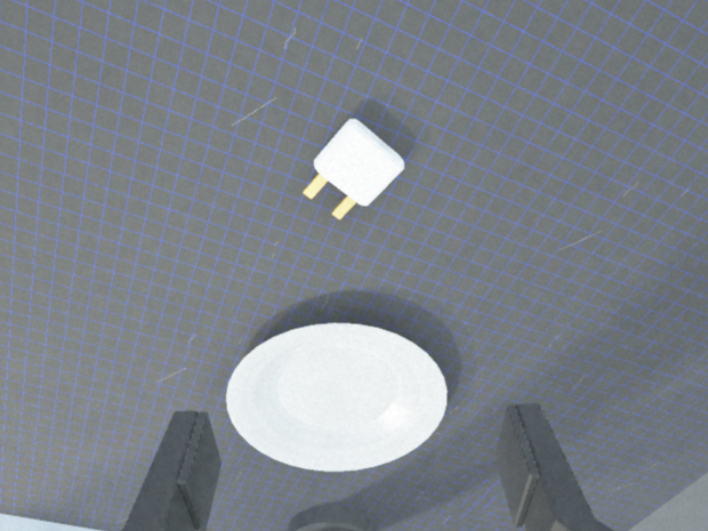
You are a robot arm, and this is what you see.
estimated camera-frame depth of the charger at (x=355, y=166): 278 millimeters.
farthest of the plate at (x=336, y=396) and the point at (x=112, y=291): The plate at (x=336, y=396).
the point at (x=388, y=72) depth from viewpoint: 265 millimeters.
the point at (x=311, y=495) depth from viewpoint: 490 millimeters.
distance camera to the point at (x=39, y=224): 311 millimeters.
